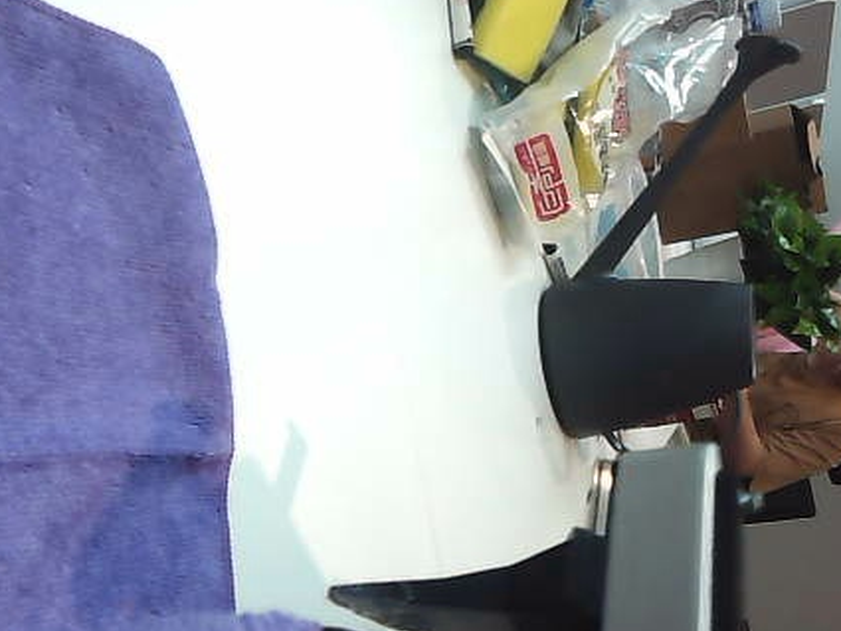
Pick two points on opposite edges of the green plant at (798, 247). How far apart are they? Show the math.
Physical size ≈ 21.5 cm
Endpoints: (798, 196), (798, 337)
Apparent size = 337 - 196 = 141 px
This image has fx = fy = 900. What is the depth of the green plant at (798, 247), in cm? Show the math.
Distance from the camera = focal length * physical size / apparent size = 900 * 21.5 / 141 = 137.2 cm
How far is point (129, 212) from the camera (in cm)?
33.1
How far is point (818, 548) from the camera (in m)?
3.135
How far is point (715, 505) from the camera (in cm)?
20.8
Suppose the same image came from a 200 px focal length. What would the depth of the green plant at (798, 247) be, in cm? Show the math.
Distance from the camera = focal length * physical size / apparent size = 200 * 21.5 / 141 = 30.5 cm
